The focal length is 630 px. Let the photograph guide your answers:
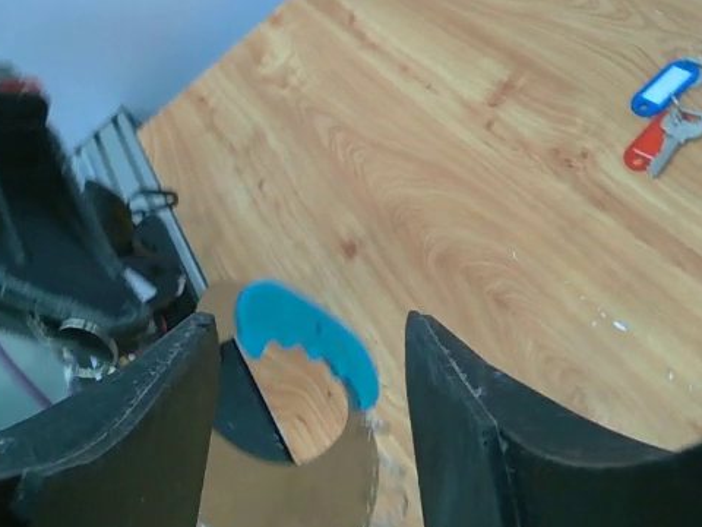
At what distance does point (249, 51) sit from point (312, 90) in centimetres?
12.8

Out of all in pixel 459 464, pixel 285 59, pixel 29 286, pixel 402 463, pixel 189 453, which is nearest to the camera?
pixel 459 464

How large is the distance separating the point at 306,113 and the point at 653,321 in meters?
0.35

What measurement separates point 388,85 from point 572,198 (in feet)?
0.68

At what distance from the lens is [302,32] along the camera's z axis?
0.65 metres

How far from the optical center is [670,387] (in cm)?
34.1

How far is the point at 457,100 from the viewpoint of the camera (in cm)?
50.6

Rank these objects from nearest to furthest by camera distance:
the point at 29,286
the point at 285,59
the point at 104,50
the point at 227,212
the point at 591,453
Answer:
the point at 591,453 < the point at 29,286 < the point at 227,212 < the point at 285,59 < the point at 104,50

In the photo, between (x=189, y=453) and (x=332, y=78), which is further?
(x=332, y=78)

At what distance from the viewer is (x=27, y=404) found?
565 mm

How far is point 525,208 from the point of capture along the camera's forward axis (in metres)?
0.43

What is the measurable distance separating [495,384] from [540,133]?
1.278 feet

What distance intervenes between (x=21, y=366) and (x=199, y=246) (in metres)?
0.22

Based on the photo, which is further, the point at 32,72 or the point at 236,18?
the point at 236,18

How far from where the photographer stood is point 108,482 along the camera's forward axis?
70 millimetres

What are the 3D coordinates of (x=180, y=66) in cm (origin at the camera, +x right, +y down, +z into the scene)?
(-20.5, -23.6, 73.8)

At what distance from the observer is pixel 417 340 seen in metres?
0.13

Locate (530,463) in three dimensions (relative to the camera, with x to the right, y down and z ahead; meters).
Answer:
(0.017, 0.019, 0.062)

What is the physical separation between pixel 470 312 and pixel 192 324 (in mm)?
303

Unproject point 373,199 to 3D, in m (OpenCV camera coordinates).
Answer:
(0.017, -0.050, 0.497)

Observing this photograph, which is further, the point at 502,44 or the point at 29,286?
the point at 502,44

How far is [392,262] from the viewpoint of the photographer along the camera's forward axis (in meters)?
0.46

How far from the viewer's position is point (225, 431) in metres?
0.45
